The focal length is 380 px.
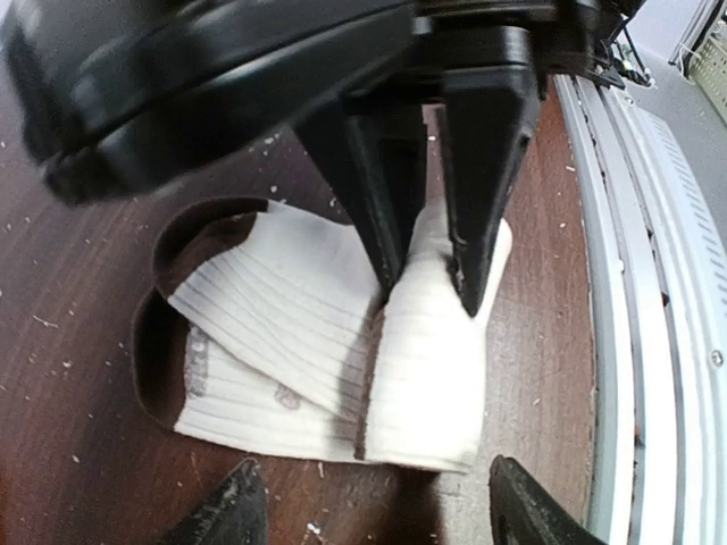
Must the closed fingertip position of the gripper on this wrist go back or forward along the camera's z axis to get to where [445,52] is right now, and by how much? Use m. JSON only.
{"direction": "back", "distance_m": 0.020}

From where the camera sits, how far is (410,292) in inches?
4.63

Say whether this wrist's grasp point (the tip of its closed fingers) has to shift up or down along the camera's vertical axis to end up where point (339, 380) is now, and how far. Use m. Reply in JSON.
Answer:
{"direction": "up", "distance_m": 0.019}

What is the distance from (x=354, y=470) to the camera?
0.118 m

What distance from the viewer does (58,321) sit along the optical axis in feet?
0.423

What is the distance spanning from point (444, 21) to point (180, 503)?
0.162 m

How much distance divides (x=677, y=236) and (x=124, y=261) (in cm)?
32.2

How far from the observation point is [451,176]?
91mm

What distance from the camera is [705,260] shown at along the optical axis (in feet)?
0.629

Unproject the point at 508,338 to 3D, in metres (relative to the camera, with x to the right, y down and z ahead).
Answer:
(0.056, 0.023, 0.151)

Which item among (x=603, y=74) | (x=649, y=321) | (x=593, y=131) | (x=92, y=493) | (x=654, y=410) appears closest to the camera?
(x=92, y=493)

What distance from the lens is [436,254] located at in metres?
0.122

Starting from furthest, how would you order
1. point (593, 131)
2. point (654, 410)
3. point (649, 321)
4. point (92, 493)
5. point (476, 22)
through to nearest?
1. point (593, 131)
2. point (649, 321)
3. point (654, 410)
4. point (92, 493)
5. point (476, 22)

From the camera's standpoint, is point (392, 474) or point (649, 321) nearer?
point (392, 474)

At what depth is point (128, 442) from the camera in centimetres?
11.1

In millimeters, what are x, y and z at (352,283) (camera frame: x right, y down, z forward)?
(-8, 0, 145)

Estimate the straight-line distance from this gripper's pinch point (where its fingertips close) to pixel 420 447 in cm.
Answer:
1.4

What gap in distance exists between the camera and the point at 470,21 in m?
0.073

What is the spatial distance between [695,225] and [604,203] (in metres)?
0.092

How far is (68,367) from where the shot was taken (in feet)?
0.394

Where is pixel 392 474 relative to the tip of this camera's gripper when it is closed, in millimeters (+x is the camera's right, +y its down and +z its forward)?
(5, 12, 25)

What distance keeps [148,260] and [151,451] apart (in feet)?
0.273

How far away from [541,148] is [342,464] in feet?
0.729

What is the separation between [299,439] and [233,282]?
61mm

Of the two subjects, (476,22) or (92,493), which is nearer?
(476,22)

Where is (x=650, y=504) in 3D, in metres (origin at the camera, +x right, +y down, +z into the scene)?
(0.118, 0.095, 0.115)

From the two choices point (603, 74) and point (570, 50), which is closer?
point (570, 50)
